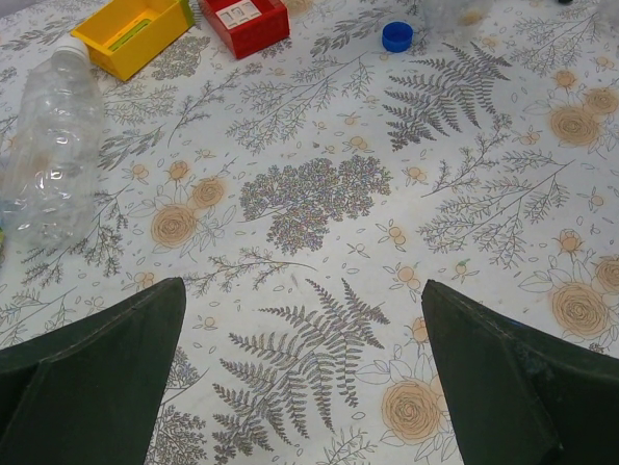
Prompt: Is it the point at (309,455) or the point at (92,256) that's farther from the camera?
Response: the point at (92,256)

Prompt: Let me know how far beyond the point at (54,423) the point at (238,134) sits along the viewing direction.
Response: Close to 31.1 cm.

Prompt: Estimate depth: the point at (212,338).
Response: About 30.6 cm from the camera.

Prompt: Could you estimate how far the point at (586,210) is from the camera?
Response: 33.1 cm.

Prompt: How far does the point at (212,338) sit from the point at (377,103)?
Response: approx 25.9 cm

Prompt: Looking at this photo, what's the depth of the point at (377,103)?
Response: Looks like 39.1 cm.

Prompt: Between the point at (238,134) and the point at (586,210), what's the distance?
Response: Around 30.7 cm, point to point.

